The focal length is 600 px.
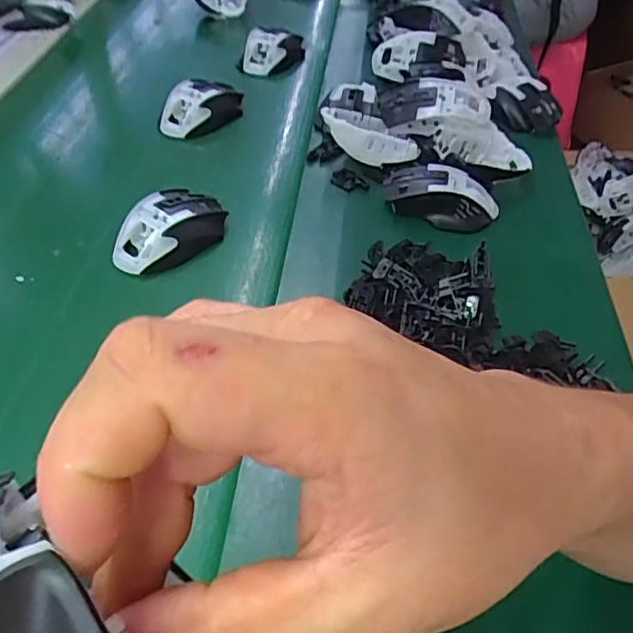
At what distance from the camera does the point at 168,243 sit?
0.534m

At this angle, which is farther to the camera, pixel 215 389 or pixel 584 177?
pixel 584 177

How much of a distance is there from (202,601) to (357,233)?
18.07 inches

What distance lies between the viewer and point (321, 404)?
0.123 metres

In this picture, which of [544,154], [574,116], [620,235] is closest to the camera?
[544,154]

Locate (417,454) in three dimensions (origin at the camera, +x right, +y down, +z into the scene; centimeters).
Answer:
(2.2, 3.1, 13.4)

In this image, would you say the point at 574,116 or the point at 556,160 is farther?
the point at 574,116

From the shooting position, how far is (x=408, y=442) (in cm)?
13.3

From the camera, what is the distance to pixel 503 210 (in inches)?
23.80

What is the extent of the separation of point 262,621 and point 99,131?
3.305 feet

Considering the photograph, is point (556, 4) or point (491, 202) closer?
point (491, 202)

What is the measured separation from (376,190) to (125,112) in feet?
1.919

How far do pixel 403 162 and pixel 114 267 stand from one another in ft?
1.020

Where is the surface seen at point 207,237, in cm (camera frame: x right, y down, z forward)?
(-10.0, -7.3, 55.3)

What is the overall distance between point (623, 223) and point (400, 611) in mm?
1000

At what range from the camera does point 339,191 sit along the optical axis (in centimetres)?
60.9

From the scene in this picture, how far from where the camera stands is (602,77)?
5.026 ft

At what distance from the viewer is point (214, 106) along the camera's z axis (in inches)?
27.20

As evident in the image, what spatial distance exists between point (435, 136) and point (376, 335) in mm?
516

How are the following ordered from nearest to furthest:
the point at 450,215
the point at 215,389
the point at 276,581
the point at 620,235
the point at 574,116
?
the point at 215,389 → the point at 276,581 → the point at 450,215 → the point at 620,235 → the point at 574,116

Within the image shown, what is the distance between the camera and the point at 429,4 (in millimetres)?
705

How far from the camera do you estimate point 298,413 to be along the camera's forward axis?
121 millimetres

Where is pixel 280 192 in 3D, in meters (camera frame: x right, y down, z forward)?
(-0.038, -0.128, 0.623)
